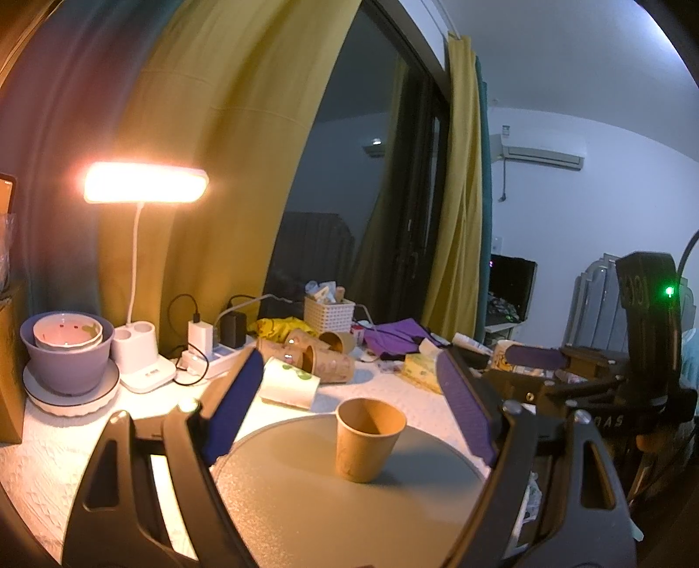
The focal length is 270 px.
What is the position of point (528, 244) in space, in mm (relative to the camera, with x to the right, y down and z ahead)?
(1476, -322, 1815)

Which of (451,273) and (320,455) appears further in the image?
(451,273)

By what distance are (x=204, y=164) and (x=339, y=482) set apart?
0.519 metres

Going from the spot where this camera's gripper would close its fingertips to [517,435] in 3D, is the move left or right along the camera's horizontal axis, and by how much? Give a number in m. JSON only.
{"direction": "right", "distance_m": 0.050}

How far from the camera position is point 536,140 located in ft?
5.683

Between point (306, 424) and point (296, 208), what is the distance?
0.701m

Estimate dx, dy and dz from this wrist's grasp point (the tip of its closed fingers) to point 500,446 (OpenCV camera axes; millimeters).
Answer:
(47, 15, -70)

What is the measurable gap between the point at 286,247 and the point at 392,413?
2.137 ft

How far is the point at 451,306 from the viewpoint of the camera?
3.985 ft

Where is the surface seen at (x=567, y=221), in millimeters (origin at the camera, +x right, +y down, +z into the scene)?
(1848, -523, 1648)

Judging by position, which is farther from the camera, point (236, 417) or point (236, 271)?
point (236, 271)

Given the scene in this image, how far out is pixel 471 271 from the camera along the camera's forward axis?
1.224 m

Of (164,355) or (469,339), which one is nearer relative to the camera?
(164,355)

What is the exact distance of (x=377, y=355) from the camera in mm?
625

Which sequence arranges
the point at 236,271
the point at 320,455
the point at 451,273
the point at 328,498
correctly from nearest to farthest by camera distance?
the point at 328,498
the point at 320,455
the point at 236,271
the point at 451,273

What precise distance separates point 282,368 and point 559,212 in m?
2.408

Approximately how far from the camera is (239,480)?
0.664 feet

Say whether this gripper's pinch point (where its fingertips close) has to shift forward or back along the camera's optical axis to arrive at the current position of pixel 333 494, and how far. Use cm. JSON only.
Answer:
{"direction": "forward", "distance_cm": 8.1}

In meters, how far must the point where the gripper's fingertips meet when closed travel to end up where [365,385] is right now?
0.388

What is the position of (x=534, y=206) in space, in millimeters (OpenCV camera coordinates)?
(1575, -651, 1786)

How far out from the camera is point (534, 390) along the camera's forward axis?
0.121m

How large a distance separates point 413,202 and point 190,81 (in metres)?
1.117

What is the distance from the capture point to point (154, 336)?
355 millimetres

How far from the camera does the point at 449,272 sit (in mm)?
1227

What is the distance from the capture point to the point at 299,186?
0.850 meters

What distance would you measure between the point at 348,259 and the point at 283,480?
0.988m

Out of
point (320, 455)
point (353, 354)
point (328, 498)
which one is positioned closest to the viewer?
point (328, 498)
